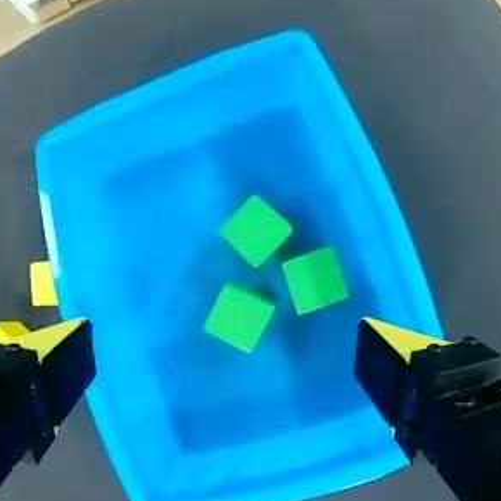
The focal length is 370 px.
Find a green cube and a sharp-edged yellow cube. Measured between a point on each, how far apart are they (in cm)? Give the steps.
Green cube: at (317, 282), depth ≈ 18.4 cm
Sharp-edged yellow cube: at (44, 294), depth ≈ 21.5 cm
Difference across the image ≈ 17.3 cm
Depth difference = 21.5 − 18.4 = 3.1 cm
Straight-line distance = √(difference across the image² + depth difference²) = √(17.3² + 3.1²) = 17.6 cm
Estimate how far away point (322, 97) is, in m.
0.18
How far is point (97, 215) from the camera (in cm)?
23.6
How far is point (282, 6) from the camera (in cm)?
27.4
